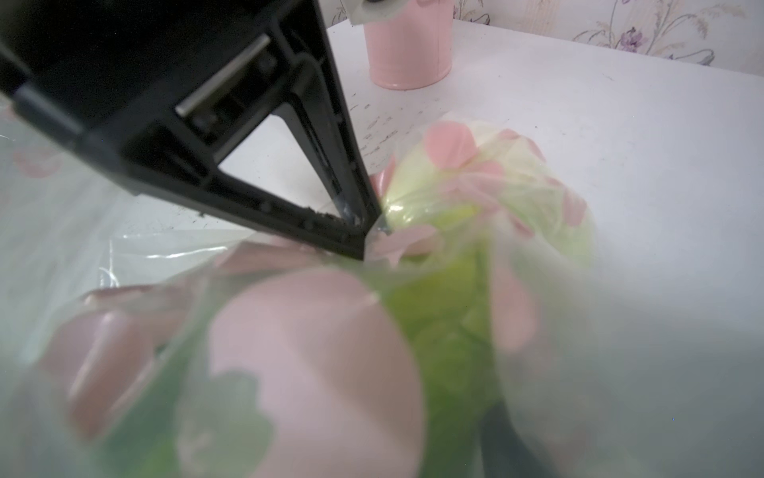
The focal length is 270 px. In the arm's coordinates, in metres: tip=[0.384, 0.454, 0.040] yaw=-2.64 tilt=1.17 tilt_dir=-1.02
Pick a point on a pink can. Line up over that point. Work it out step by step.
Pink can: at (407, 42)
Where the gripper would land: (394, 405)
Gap right in the image ≈ 0.022 m
Gap up in the image ≈ 0.274 m
Image right, in the arm's axes = (cos(yaw), sin(yaw)) = (cos(-2.64), sin(-2.64)) = (-0.877, -0.481)
Image up, in the arm's axes = (-sin(yaw), cos(yaw)) = (0.481, -0.877)
Move = gap right · image right + gap up · image up = 0.022 · (-0.877, -0.481) + 0.274 · (0.481, -0.877) = (0.112, -0.251) m
Target = tip + move = (0.384, 0.454) + (0.112, -0.251) = (0.496, 0.203) m
Length of the move = √(0.112² + (-0.251)²) = 0.275 m
Lined up already (within 0.02 m)? 0.275 ≥ 0.02, so no
